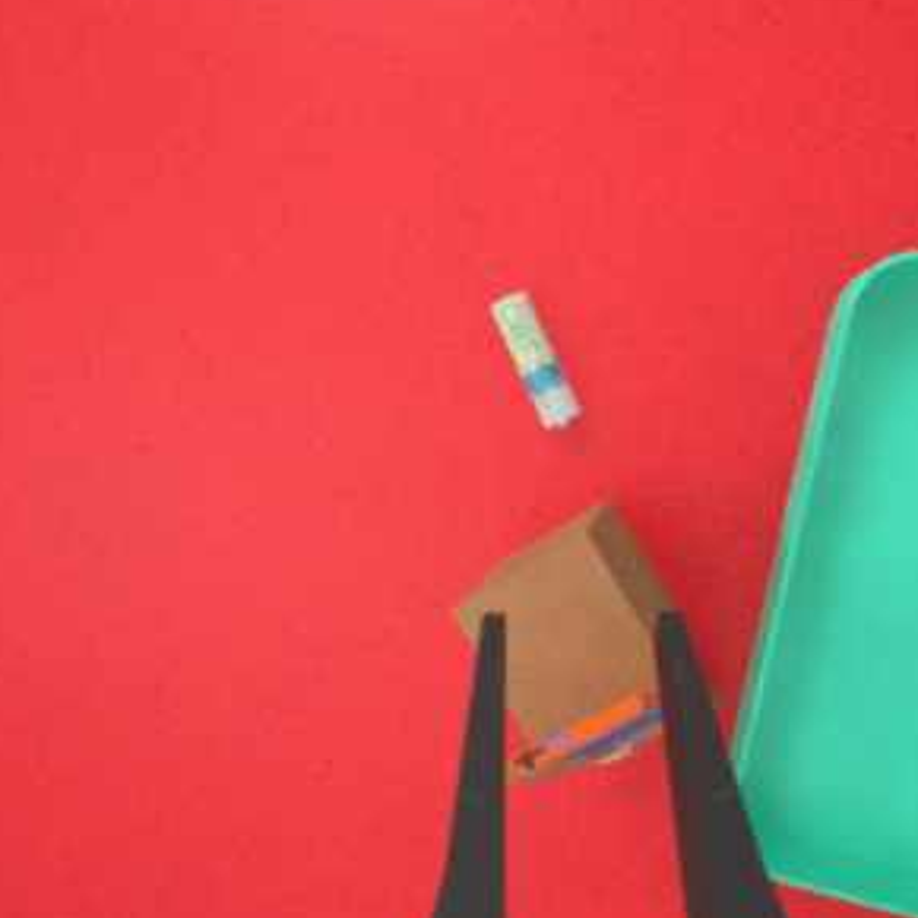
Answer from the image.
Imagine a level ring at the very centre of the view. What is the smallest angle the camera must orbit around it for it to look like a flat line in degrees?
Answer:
75
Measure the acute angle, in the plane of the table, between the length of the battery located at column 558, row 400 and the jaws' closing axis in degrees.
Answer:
65
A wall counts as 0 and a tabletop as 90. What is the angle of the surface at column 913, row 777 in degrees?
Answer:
90
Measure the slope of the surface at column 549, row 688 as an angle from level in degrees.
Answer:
0
